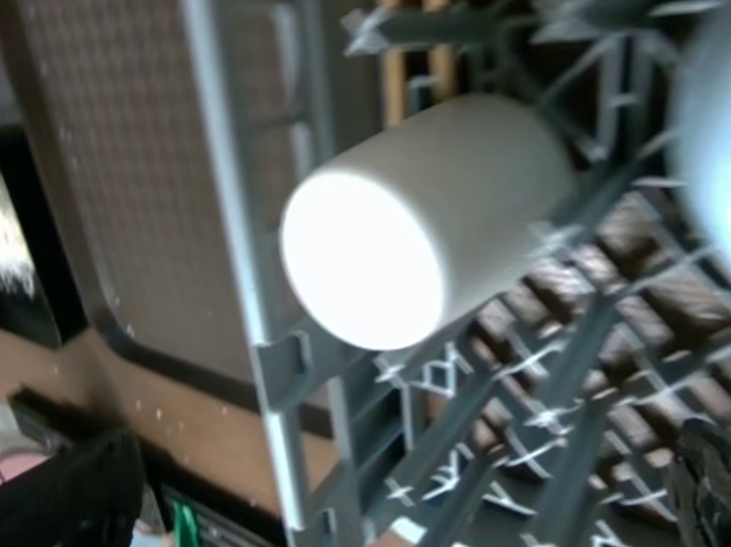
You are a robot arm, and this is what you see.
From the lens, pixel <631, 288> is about 20.2 cm away.
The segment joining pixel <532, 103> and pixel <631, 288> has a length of 8.0 cm.
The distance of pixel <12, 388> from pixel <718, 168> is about 83.0 cm.
